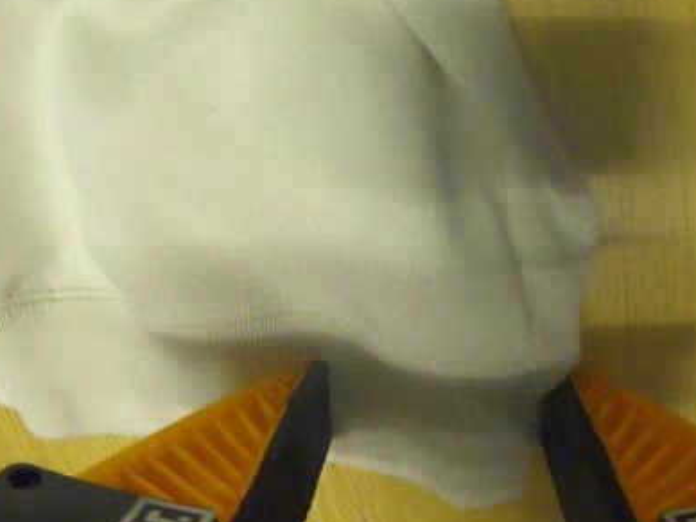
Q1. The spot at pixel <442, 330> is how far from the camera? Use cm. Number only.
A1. 13

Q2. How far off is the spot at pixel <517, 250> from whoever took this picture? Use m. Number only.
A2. 0.13

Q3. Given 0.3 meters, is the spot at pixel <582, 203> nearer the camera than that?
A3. Yes.

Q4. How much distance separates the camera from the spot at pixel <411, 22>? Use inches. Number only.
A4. 5

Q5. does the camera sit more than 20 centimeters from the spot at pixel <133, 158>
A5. No.

